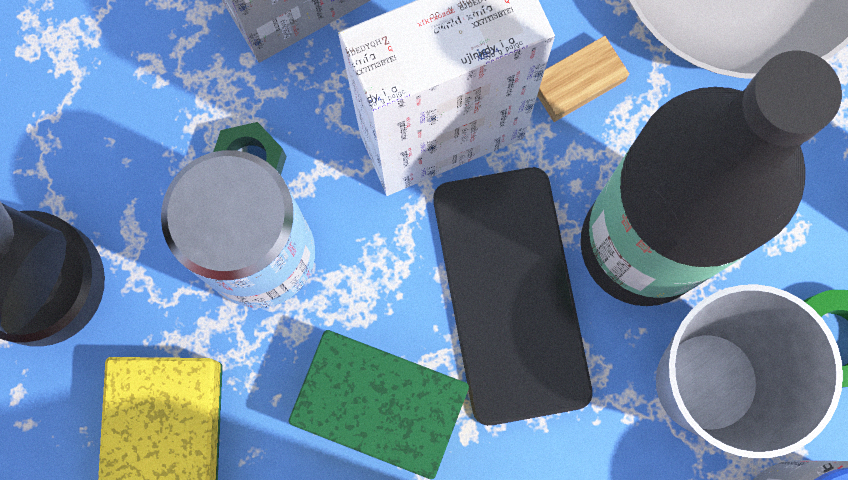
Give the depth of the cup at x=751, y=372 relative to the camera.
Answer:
The depth is 69 centimeters.
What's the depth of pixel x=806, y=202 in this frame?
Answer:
It's 71 centimeters away.
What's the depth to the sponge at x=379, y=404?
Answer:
Around 66 centimeters.
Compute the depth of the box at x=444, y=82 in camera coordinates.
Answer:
Looks like 54 centimeters.
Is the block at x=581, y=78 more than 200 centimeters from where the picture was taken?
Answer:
no
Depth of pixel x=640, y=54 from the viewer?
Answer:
Close to 73 centimeters.
